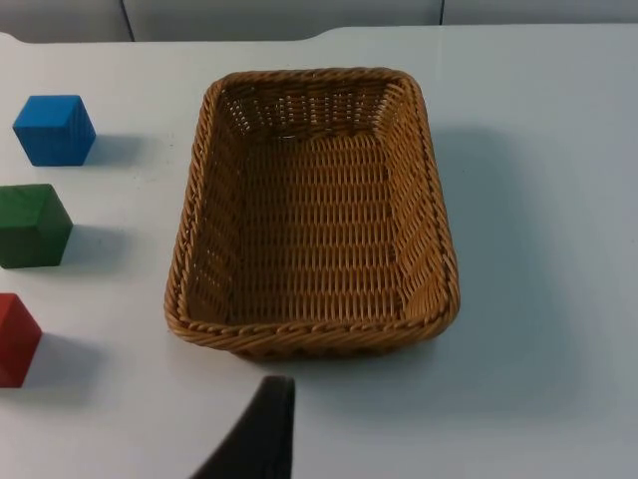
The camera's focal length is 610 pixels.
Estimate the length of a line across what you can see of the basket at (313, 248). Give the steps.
Actual size ≈ 19.7 cm
Edge pixels: (181, 217), (443, 208)
Size in pixels = √((443 - 181)² + (217 - 208)²) = 262 px
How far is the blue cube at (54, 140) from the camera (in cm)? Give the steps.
Actual size ≈ 6.6 cm
Edge pixels: (53, 96), (55, 165)
Size in pixels = √((55 - 53)² + (165 - 96)²) = 69 px
Depth = focal length × actual size / size in pixels = 610 × 6.6 / 69 = 58.3 cm
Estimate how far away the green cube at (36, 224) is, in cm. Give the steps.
Actual size ≈ 6.8 cm
Edge pixels: (36, 185), (36, 265)
Size in pixels = 265 - 185 = 80 px
Depth = focal length × actual size / size in pixels = 610 × 6.8 / 80 = 51.9 cm
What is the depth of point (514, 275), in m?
0.492
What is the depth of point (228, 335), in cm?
39.4
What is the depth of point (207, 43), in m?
0.745
